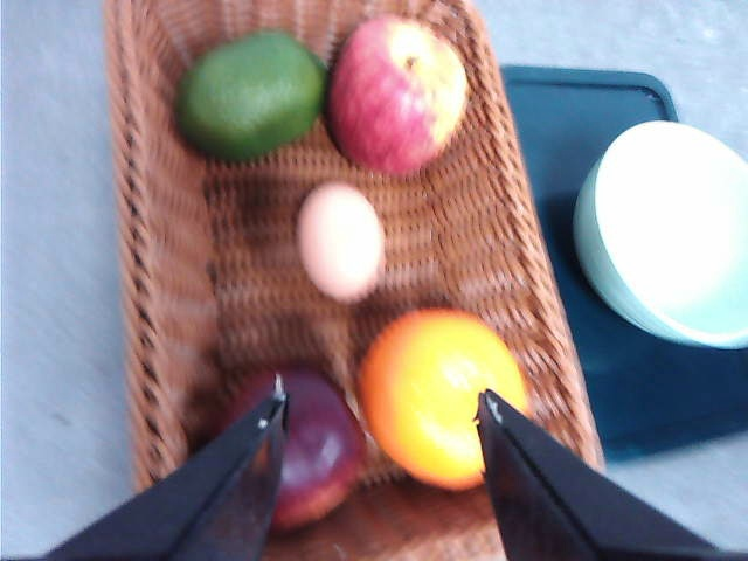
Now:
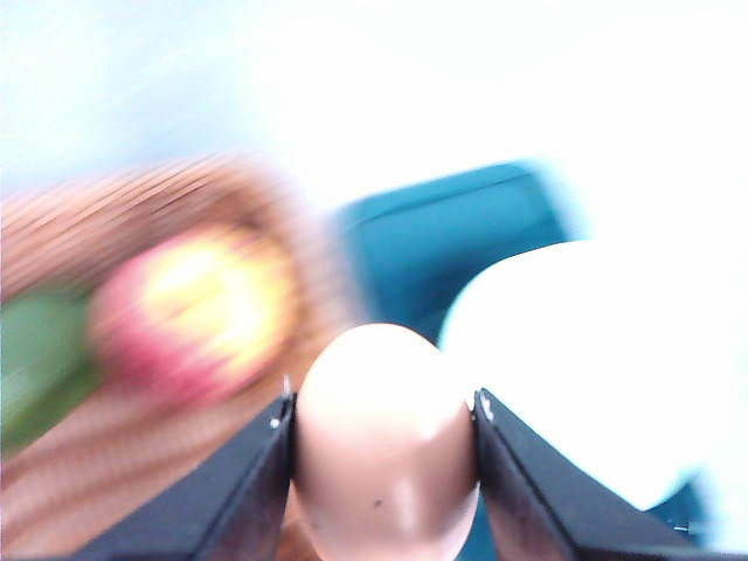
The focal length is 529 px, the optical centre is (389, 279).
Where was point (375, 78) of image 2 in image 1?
out of view
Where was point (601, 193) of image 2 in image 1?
[718, 124]
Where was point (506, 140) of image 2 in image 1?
[646, 58]
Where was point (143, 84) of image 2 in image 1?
out of view
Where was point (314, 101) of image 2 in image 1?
out of view
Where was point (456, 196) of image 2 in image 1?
[598, 90]
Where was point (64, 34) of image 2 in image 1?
out of view
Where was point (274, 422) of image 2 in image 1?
on the gripper
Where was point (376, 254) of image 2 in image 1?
[526, 117]
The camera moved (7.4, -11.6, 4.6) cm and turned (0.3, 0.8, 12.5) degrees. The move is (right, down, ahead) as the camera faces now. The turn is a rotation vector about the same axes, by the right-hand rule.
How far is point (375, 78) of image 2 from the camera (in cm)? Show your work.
In image 1: out of view, so can't triangulate
Depth by eye ~ 38.2 cm
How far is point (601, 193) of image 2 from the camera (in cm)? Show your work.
In image 1: (718, 124)
Lens distortion: small
Without the rotation = (718, 124) rotated by (-0.3, -0.8, -12.5) degrees = (667, 62)
Parallax in y = 62 - 193 = -131 px
Pixels from centre = 62 - 279 = -217 px
Depth = (focal length * move down - pixels from centre * move ahead) / parallax = (529 * (-11.6) - (-217) * 4.6) / (-131) = (-6136.4 - (-998.2)) / (-131) = -5138.2 / (-131) = 39.2 cm
